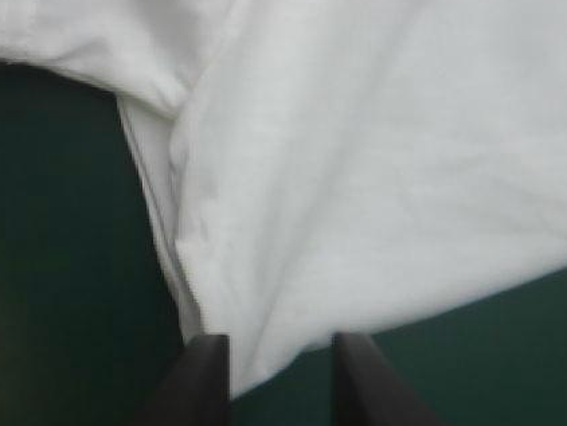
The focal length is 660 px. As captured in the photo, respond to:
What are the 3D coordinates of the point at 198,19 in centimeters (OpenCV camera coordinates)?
(-2.0, -4.7, 15.9)

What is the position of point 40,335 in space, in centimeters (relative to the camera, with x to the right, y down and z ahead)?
(-6.3, 3.2, 17.5)

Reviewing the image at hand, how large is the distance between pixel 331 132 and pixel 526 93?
6.2 cm

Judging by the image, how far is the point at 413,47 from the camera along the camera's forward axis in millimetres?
192

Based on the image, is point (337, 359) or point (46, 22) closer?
point (337, 359)

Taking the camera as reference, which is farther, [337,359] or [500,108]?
[500,108]

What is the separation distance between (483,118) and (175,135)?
91mm

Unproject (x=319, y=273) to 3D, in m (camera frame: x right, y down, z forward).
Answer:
(0.010, 0.016, 0.180)

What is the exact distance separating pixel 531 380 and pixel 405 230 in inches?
2.31

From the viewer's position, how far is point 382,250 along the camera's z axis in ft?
0.606

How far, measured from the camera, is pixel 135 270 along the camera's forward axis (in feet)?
0.586

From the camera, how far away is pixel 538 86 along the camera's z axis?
0.199 meters

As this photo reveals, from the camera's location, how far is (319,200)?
181mm

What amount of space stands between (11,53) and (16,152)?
2.6cm

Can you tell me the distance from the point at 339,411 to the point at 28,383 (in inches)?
3.98

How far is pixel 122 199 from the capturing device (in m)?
0.178

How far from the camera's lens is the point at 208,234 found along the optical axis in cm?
16.8

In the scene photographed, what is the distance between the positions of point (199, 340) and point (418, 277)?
0.299 ft

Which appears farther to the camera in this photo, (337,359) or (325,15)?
(325,15)

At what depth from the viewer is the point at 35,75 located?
0.571 ft

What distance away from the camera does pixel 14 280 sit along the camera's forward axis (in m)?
0.174
